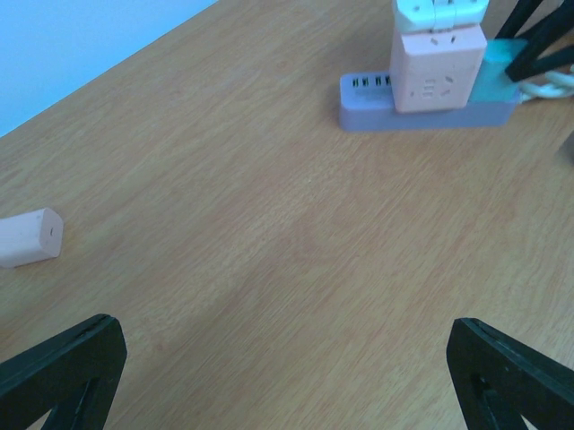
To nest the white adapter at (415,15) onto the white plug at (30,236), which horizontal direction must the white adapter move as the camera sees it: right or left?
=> left
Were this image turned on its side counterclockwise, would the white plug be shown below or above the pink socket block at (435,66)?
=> below
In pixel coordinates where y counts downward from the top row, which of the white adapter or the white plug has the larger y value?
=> the white plug
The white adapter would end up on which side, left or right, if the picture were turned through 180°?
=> left
